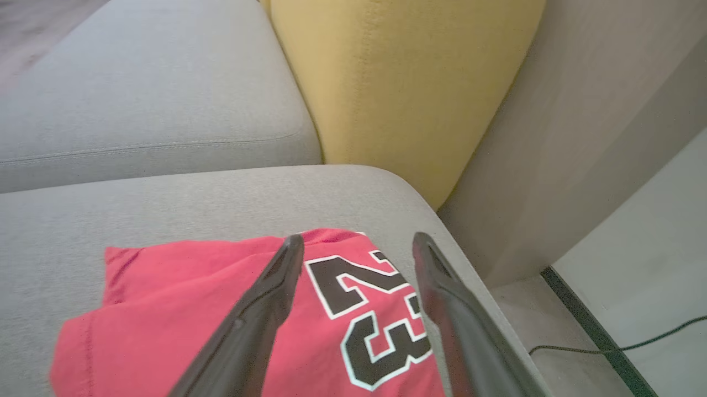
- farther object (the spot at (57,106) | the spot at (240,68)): the spot at (240,68)
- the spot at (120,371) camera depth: 5.3 inches
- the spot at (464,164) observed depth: 21.7 inches
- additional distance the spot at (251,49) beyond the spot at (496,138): 7.2 inches
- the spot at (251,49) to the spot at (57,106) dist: 17.4 inches
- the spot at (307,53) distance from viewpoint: 22.8 inches
